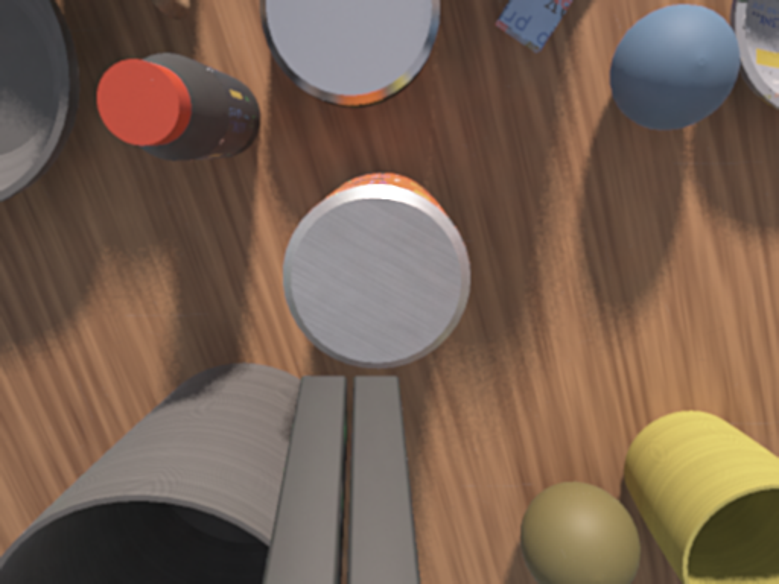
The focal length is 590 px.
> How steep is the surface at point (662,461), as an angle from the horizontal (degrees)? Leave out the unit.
87
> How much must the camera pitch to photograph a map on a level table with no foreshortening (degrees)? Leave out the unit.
14
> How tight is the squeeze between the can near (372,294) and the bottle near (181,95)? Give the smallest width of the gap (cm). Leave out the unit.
5
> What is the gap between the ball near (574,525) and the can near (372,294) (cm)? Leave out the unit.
14
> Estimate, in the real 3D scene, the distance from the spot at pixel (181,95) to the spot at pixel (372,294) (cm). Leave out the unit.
10
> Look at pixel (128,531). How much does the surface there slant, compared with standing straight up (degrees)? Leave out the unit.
3
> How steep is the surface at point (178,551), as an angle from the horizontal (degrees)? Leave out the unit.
87
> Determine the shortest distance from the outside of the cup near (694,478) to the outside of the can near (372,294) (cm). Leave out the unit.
16
